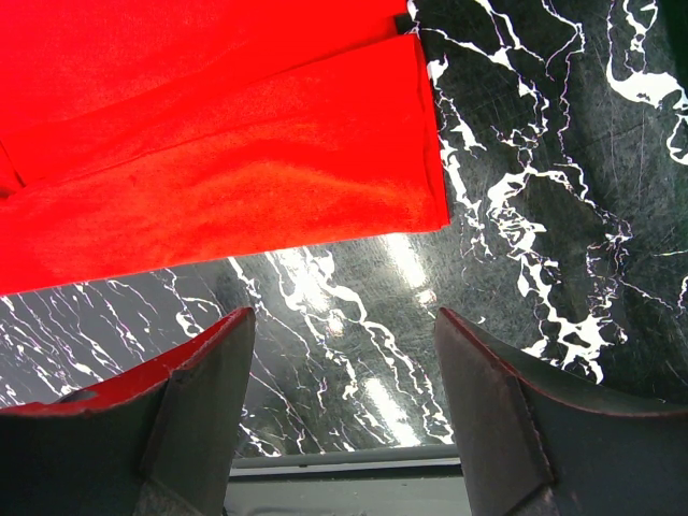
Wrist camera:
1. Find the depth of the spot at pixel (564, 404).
Approx. 6.6 cm
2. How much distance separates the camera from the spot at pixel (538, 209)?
Approx. 24.8 cm
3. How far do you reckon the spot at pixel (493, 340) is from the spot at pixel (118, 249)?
Approx. 35.7 cm
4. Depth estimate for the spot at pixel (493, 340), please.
Approx. 11.2 cm
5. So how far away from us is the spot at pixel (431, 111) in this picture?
Approx. 23.6 cm
